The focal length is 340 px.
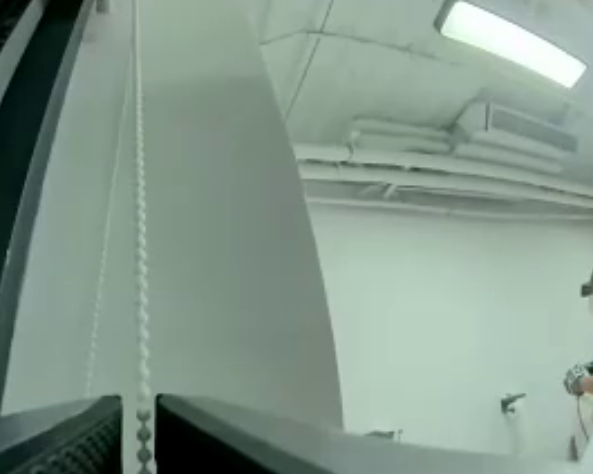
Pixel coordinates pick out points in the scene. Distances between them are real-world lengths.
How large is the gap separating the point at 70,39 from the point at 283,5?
1532 millimetres

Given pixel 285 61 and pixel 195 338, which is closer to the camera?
pixel 195 338

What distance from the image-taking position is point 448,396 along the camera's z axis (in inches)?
85.30

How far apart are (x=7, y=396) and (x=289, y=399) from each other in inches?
7.13

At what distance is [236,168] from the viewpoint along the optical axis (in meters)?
0.29

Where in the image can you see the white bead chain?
(142, 226)

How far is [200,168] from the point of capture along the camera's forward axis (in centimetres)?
27.6

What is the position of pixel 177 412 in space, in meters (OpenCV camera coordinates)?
(-0.031, 0.052, 0.088)

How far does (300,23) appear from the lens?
1.60 metres

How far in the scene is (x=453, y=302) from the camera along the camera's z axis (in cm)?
247.4

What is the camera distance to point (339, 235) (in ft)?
7.80

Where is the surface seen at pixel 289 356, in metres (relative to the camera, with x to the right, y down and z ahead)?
(-0.002, 0.080, 0.228)

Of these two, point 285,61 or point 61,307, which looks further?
point 285,61

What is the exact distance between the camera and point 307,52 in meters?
1.76

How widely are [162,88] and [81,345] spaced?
10.44 inches

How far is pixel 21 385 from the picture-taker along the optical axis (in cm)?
14.8

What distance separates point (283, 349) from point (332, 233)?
215.1cm

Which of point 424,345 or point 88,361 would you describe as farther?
point 424,345
